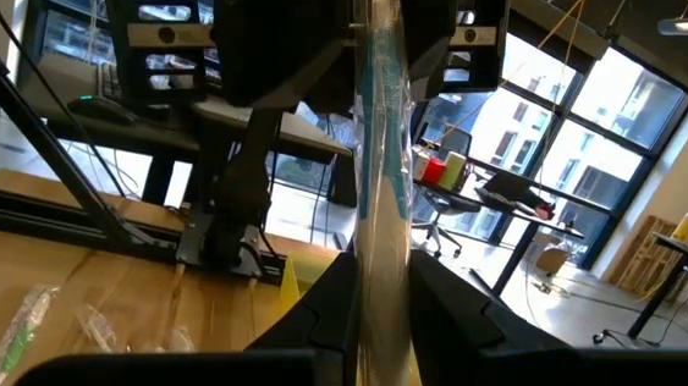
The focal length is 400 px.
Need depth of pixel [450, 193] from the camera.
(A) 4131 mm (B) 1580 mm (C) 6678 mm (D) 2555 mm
D
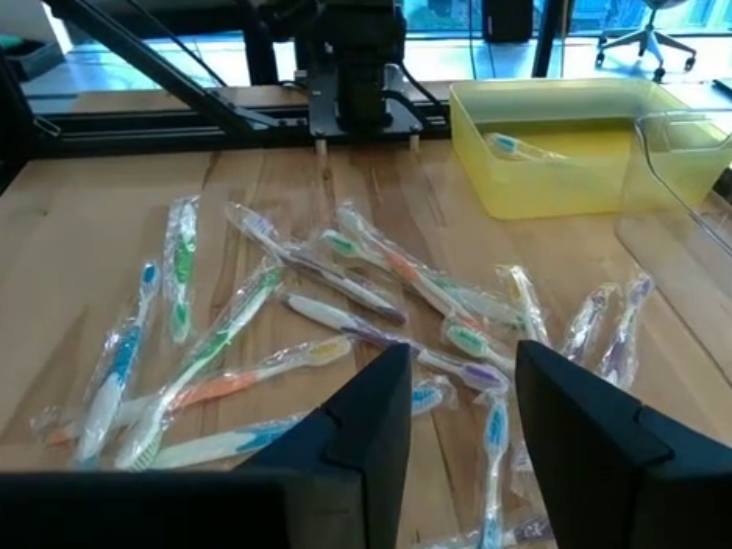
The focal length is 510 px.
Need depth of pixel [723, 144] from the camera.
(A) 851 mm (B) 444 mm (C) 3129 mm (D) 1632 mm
B
